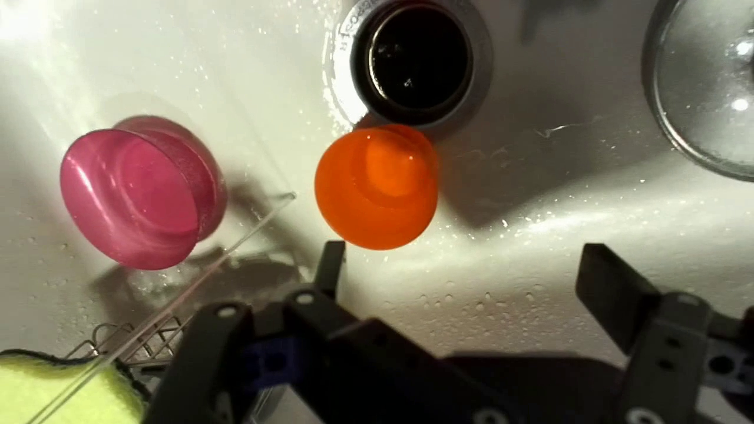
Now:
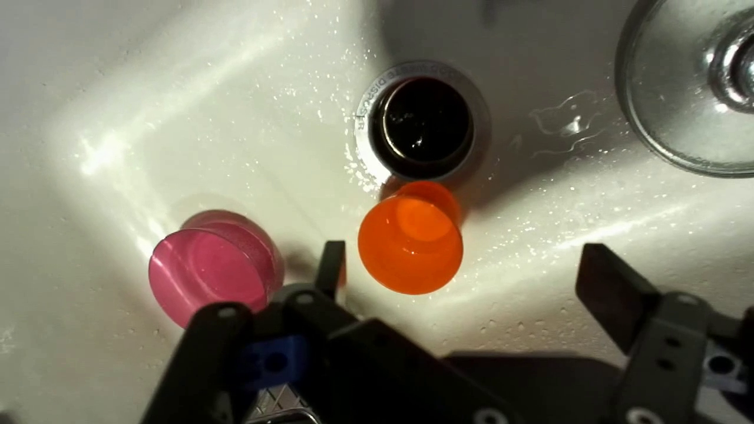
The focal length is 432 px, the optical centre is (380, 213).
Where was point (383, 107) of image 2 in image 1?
[373, 31]
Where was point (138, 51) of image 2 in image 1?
out of view
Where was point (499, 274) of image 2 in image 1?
[466, 246]
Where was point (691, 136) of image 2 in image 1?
[709, 127]
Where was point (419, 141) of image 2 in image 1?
[406, 83]
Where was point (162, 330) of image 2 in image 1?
[72, 246]
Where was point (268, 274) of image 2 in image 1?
[206, 202]
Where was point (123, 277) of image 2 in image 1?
[31, 176]
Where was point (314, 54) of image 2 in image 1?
out of view
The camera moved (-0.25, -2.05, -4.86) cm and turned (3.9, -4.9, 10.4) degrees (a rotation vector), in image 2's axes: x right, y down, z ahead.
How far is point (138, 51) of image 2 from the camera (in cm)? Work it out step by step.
Same point in image 1: out of view, so can't triangulate
Depth: about 37.5 cm
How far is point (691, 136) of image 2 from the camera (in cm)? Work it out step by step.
Same point in image 1: (709, 127)
Lens distortion: small
With the camera's turn undone = (709, 127) rotated by (-3.9, 4.9, -10.4) degrees = (745, 88)
Parallax in x = 745 - 691 = 54 px
Pixels from centre = 745 - 380 = 365 px
Depth = (focal length * move right - pixels from centre * move ahead) / parallax = (432 * (-0.25) - 365 * (-4.86)) / 54 = (-108 - (-1773.9)) / 54 = 1665.9 / 54 = 30.9 cm
